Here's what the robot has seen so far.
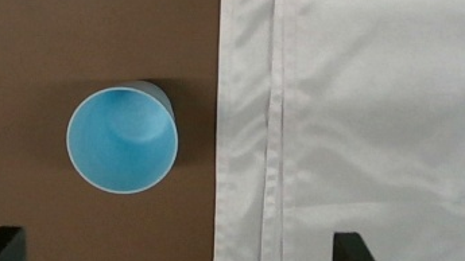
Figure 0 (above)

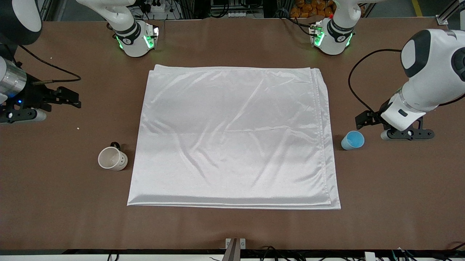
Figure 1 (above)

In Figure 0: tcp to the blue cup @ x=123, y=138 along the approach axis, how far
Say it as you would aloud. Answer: eleven inches
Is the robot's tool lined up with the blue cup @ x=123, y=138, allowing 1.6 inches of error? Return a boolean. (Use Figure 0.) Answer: false
